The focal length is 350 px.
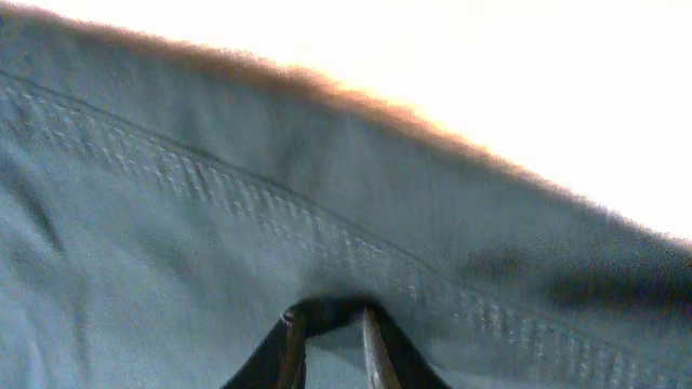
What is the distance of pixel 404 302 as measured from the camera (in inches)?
3.64

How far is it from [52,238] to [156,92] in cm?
6.5

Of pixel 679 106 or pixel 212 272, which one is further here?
pixel 212 272

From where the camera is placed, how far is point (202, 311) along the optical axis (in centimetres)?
10.7

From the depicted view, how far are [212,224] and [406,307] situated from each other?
0.06 m

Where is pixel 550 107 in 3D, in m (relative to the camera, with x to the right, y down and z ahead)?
(0.046, -0.019, 0.077)

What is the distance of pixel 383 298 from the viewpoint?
0.09 meters

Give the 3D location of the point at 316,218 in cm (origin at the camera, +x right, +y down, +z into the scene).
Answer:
(-0.7, 0.6, 8.9)

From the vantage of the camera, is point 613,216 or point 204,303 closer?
point 613,216

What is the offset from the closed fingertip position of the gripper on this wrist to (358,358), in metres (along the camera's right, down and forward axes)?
(0.005, 0.012, 0.005)

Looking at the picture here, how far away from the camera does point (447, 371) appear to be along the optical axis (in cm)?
9.6

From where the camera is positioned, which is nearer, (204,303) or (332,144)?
(332,144)

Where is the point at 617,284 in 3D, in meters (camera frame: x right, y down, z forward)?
(0.064, 0.021, 0.081)

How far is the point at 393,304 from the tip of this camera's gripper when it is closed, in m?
0.01

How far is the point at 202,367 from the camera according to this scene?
11.2cm

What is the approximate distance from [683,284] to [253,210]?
0.10m

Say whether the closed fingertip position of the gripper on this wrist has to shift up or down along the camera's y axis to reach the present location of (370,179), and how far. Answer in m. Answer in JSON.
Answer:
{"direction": "up", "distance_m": 0.038}

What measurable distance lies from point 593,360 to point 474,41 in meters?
0.08

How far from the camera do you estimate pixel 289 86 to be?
0.278 feet

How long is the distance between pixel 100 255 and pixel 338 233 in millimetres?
79

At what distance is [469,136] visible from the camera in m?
0.08

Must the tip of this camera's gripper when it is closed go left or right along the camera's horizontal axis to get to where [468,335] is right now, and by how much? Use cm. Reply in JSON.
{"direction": "right", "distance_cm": 3.3}

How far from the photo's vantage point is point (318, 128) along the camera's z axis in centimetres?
8.4

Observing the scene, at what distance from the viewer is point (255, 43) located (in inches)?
3.36
